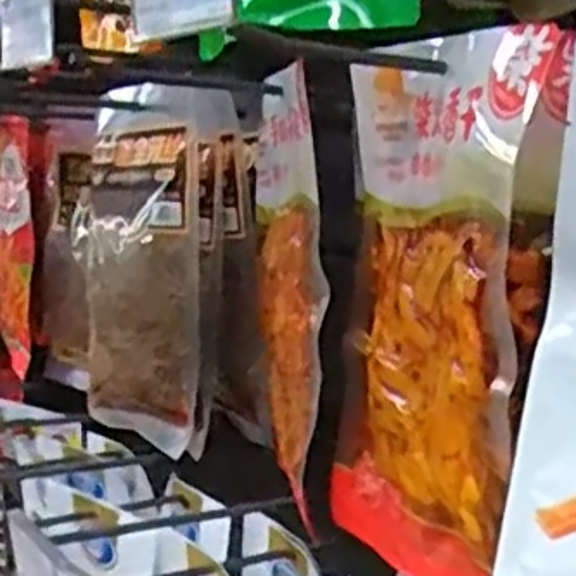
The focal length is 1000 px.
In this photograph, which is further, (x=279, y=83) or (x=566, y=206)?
(x=279, y=83)

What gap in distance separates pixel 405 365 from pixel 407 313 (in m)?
0.025

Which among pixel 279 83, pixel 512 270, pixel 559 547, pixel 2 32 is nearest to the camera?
pixel 559 547

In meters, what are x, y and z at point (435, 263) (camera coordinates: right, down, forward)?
(0.066, -0.011, 0.455)

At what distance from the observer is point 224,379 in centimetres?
74.3

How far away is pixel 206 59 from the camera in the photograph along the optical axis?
682mm

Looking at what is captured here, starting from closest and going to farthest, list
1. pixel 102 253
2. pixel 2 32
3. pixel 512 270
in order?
pixel 512 270
pixel 102 253
pixel 2 32

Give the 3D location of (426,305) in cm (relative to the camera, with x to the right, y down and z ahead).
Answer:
(6.4, 0.8, 46.5)

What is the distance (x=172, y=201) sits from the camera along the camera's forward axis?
2.258 ft

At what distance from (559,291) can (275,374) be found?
0.240m

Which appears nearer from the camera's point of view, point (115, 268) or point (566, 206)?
point (566, 206)

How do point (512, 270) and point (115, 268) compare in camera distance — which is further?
point (115, 268)

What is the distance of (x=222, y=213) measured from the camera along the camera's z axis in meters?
0.689

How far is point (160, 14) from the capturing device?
0.393m

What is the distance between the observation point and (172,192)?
2.249ft

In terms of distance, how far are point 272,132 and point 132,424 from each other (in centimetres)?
25.0

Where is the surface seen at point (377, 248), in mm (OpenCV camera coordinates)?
(48, -21, 537)

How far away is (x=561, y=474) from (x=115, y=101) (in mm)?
482

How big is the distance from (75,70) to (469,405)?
1.855ft

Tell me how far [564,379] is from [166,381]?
365 mm

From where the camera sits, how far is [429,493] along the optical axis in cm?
46.9

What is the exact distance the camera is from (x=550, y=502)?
384 mm

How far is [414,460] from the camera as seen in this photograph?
48.3cm
